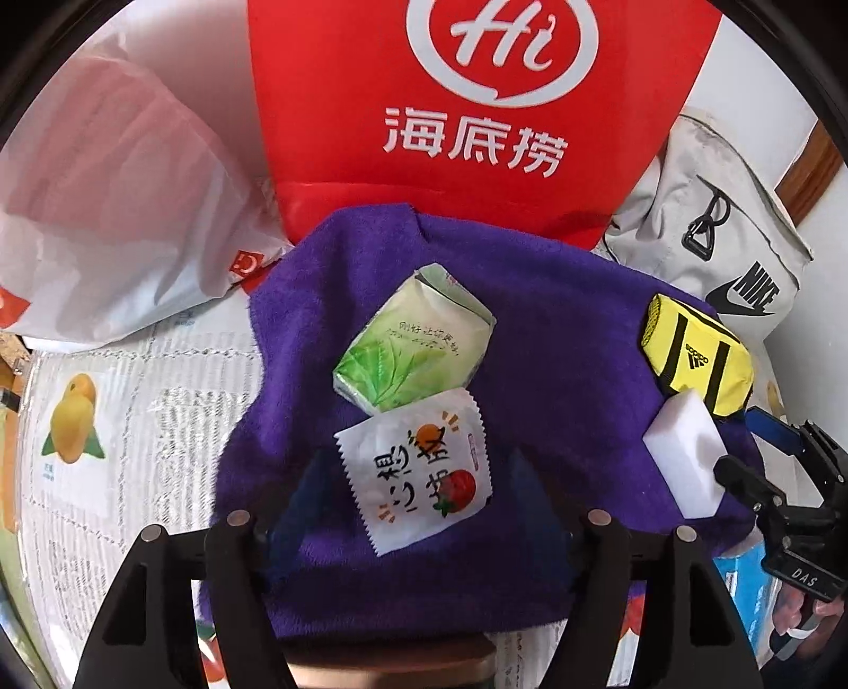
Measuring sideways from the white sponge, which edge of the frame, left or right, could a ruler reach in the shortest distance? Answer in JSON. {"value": "right"}
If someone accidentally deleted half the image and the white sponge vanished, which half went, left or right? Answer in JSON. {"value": "right"}
